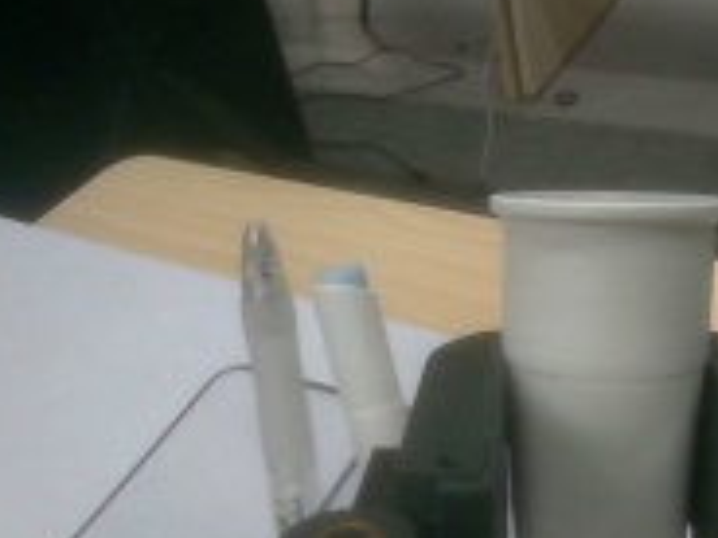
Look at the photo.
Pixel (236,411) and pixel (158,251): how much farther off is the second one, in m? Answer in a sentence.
Subtracting the depth of pixel (236,411) from that of pixel (158,251) gives 0.28m.
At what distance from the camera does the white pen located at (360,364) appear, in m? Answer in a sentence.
Relative to the camera, the white pen located at (360,364) sits at a depth of 0.17m.
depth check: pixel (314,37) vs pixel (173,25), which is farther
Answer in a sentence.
Out of pixel (314,37) and pixel (173,25), the one further from the camera is pixel (314,37).
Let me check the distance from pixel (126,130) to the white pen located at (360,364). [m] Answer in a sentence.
A straight line from pixel (126,130) to the white pen located at (360,364) would be 1.27m long.
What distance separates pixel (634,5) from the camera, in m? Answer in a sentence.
Relative to the camera, pixel (634,5) sits at a depth of 1.98m.
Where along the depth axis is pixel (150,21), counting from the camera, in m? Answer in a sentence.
The camera depth at pixel (150,21) is 1.33m.
